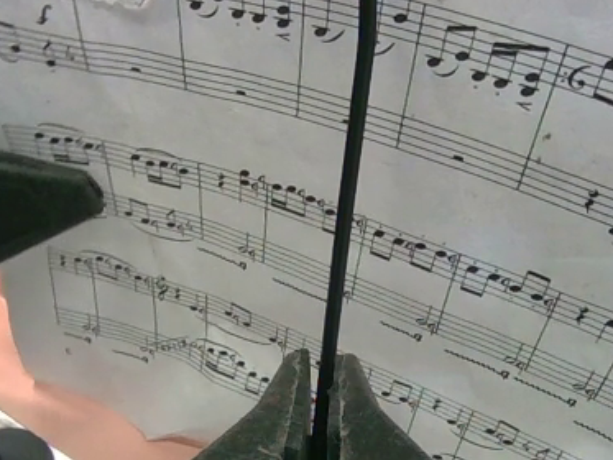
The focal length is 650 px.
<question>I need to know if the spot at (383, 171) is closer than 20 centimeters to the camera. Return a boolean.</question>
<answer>True</answer>
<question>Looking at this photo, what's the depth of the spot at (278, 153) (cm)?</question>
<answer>About 15.3 centimeters</answer>
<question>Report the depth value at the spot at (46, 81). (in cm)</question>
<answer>About 15.4 centimeters</answer>
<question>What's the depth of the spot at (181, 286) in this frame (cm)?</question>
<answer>About 18.2 centimeters</answer>
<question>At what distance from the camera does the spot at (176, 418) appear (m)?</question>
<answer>About 0.202 meters</answer>
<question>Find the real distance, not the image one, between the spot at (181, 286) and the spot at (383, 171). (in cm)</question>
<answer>About 7.0 centimeters</answer>
